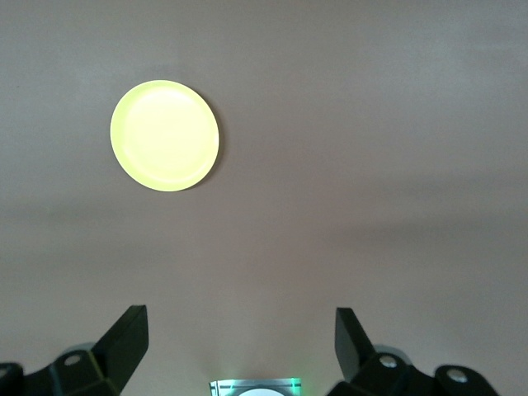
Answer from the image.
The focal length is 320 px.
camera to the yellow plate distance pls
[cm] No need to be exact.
55 cm

